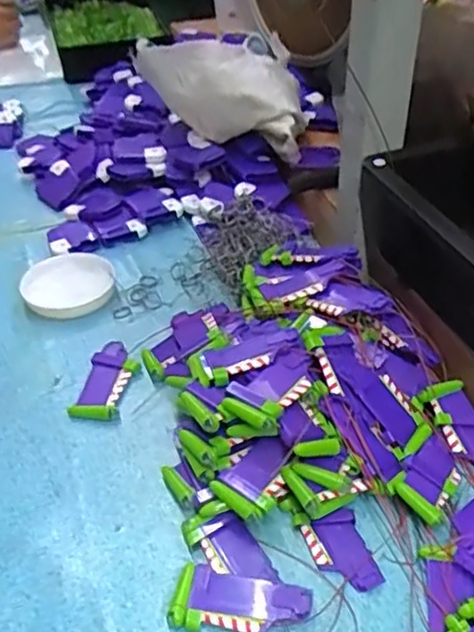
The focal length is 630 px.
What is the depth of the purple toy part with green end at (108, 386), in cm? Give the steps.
Edges: (122, 343), (82, 419)
True span ≈ 7.6 cm
Span in the image = √((122 - 82)² + (419 - 343)²) = 86 px
Depth = focal length · true span / span in the image = 630 · 7.6 / 86 = 55.7 cm
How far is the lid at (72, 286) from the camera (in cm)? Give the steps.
Edges: (18, 286), (115, 286)
True span ≈ 10.0 cm
Span in the image = 115 - 18 = 97 px
Depth = focal length · true span / span in the image = 630 · 10.0 / 97 = 64.9 cm
